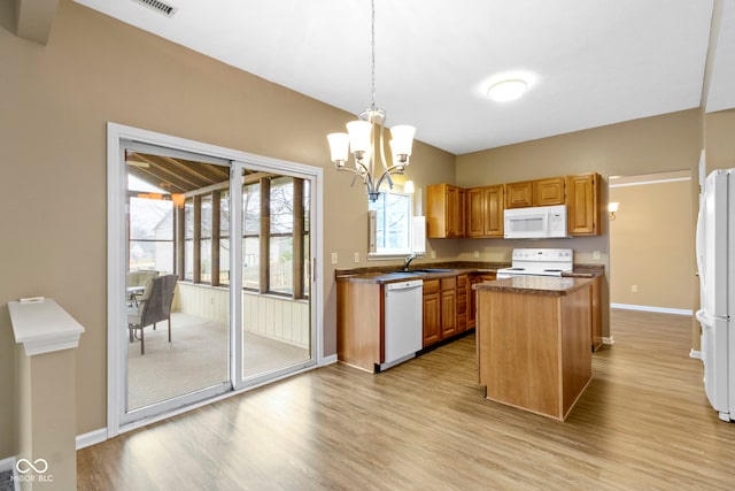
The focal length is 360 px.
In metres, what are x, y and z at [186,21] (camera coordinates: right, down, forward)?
(-1.25, -1.54, 2.47)

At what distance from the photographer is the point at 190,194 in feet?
9.68

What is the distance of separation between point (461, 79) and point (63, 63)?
3007mm

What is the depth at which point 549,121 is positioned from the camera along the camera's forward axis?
4477 millimetres

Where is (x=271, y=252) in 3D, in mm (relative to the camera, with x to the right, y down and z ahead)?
(-932, 67, 3486)

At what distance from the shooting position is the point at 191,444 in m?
2.28

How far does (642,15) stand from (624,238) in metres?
5.86

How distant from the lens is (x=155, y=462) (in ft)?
6.86

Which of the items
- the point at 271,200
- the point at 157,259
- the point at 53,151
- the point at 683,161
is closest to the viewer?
the point at 53,151

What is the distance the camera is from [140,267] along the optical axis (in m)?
2.65

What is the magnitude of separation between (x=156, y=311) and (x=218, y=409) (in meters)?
0.91

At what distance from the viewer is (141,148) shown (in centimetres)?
260

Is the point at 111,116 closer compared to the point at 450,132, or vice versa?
the point at 111,116

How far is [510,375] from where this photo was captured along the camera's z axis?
286 centimetres

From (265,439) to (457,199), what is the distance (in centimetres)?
426

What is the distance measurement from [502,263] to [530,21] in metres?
3.72

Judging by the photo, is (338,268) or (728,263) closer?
(728,263)

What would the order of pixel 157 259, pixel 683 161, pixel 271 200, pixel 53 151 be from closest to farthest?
pixel 53 151 → pixel 157 259 → pixel 271 200 → pixel 683 161

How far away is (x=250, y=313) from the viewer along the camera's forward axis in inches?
130

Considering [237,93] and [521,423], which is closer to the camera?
[521,423]

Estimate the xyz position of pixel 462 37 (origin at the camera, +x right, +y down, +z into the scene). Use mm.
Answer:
(702, -1541, 2660)

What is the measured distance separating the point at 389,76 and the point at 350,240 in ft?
5.72

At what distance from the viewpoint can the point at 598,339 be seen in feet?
14.5
